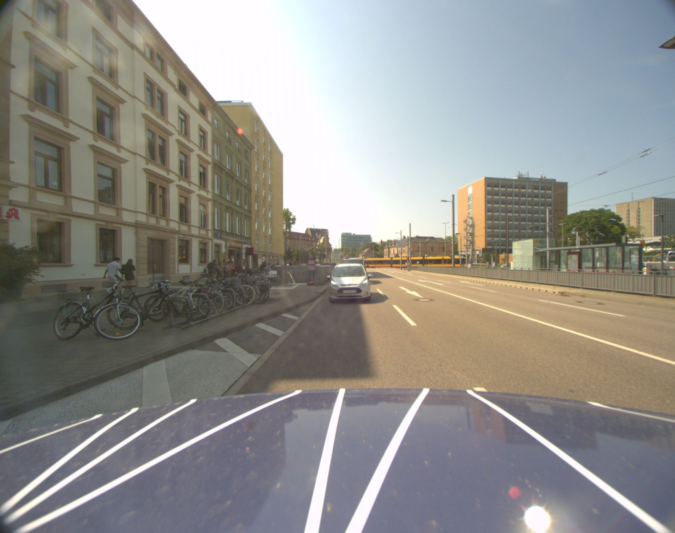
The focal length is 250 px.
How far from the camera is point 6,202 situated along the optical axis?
9717 mm

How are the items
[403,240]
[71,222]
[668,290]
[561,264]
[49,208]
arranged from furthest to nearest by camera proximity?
[403,240]
[561,264]
[71,222]
[49,208]
[668,290]

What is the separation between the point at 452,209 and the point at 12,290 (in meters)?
31.5

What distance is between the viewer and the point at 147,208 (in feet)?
53.1

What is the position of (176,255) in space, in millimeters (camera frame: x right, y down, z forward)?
(-12228, -826, 19118)

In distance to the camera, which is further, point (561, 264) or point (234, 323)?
point (561, 264)

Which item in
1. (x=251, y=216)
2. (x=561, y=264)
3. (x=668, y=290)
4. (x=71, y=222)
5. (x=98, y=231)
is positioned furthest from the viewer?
(x=251, y=216)

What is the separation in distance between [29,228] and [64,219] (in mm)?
1374

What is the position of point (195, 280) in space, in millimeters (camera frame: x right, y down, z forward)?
(-11958, 1205, 21191)

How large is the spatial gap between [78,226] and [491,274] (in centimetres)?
2601

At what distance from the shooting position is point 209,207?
23540mm

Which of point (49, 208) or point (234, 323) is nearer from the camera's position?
point (234, 323)

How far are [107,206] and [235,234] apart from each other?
48.1 ft

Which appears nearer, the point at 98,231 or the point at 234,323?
the point at 234,323

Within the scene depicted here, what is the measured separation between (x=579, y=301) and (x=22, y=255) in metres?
22.1

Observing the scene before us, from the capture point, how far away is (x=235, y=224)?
28.6 m

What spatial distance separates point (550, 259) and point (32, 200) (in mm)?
39558

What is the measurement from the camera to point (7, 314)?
813cm

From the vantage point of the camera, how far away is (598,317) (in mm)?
7139

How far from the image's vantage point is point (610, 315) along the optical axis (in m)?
7.36

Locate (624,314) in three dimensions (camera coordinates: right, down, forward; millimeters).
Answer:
(9083, 1531, 7642)

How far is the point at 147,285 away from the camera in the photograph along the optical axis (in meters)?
16.1

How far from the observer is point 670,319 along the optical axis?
7.00 metres
